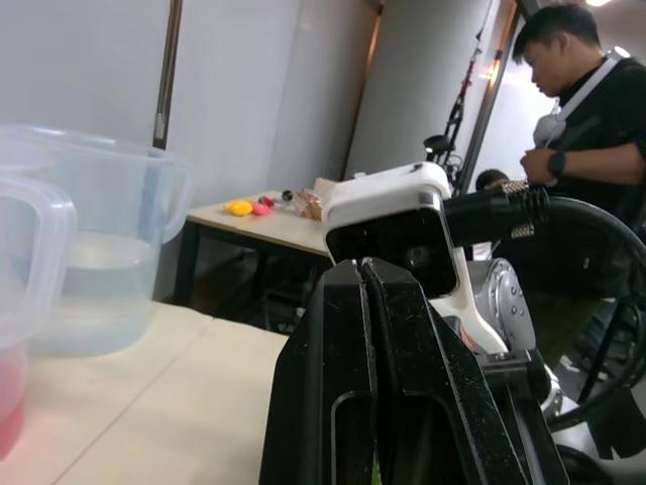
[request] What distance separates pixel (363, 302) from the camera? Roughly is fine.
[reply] 7 cm.
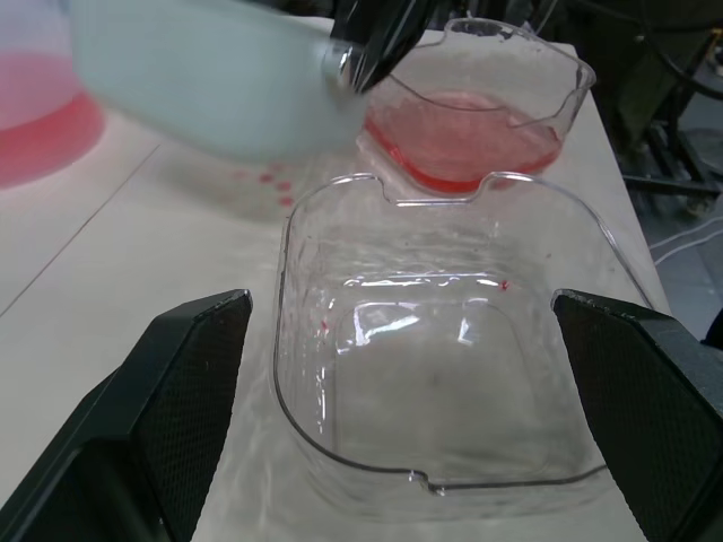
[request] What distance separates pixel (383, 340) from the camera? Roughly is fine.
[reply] 25 cm.
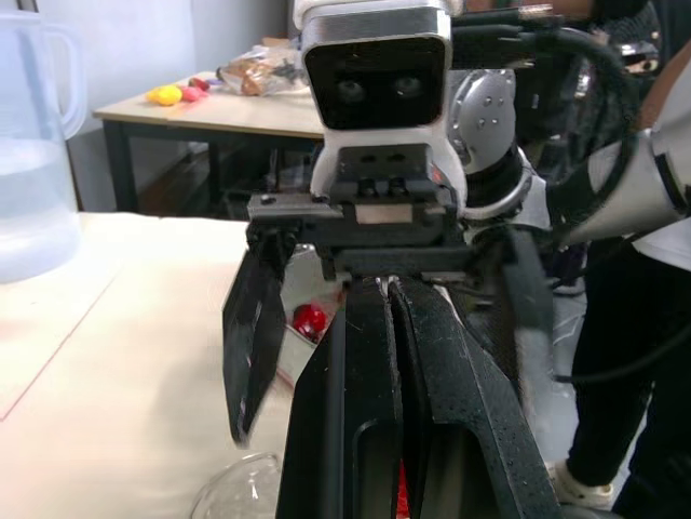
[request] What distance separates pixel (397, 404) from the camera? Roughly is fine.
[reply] 6 cm.
